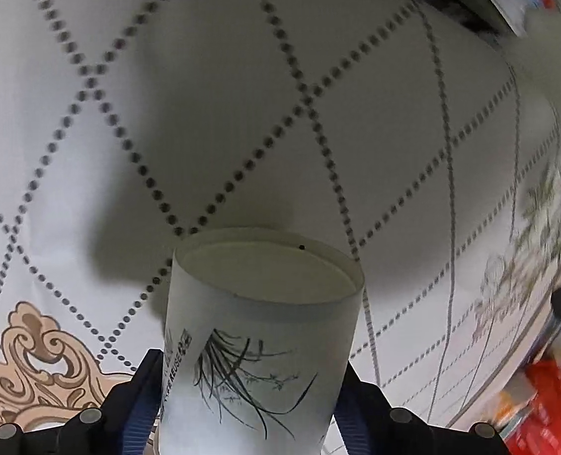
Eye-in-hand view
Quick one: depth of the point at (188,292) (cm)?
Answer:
It's roughly 7.3 centimetres from the lens.
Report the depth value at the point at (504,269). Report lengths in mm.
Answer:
Roughly 179 millimetres from the viewpoint.
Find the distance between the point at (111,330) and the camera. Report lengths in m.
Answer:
Roughly 0.120 metres from the viewpoint.
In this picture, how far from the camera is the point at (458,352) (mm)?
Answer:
209 millimetres or so.
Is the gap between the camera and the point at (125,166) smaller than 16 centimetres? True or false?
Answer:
True
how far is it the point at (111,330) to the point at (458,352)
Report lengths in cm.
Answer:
I'd say 25.1 centimetres.
